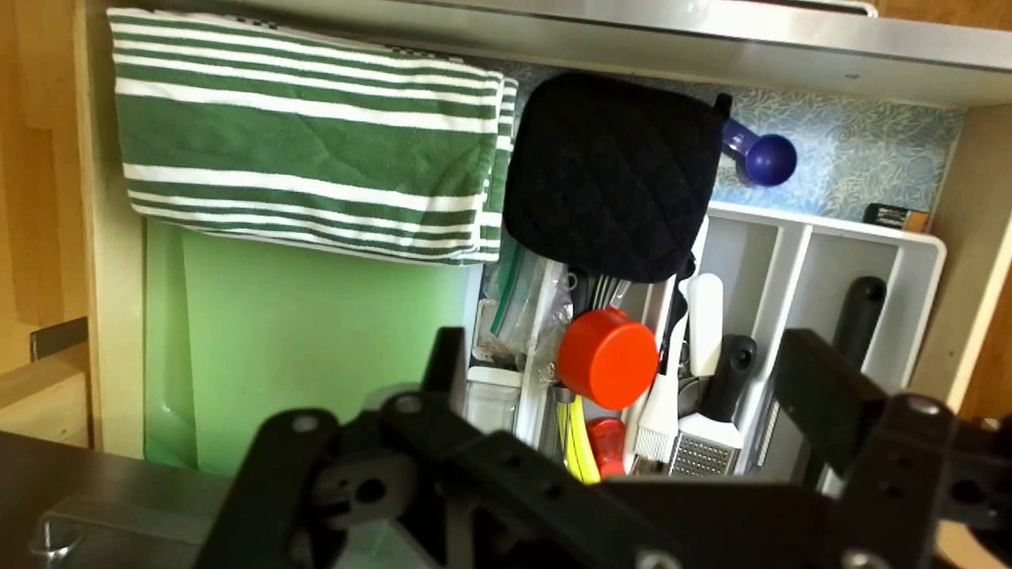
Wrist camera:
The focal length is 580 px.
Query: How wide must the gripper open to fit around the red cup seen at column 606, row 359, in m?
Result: Approximately 0.091 m.
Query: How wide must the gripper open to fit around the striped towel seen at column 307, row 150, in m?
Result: Approximately 0.170 m.
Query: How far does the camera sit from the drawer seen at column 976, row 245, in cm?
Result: The drawer seen at column 976, row 245 sits about 44.4 cm away.
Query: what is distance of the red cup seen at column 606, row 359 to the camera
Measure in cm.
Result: The depth is 51.8 cm.
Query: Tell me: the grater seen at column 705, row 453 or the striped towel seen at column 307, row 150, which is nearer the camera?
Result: The striped towel.
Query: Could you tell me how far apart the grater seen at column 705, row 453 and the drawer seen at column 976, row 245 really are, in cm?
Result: Somewhere around 29.5 cm.
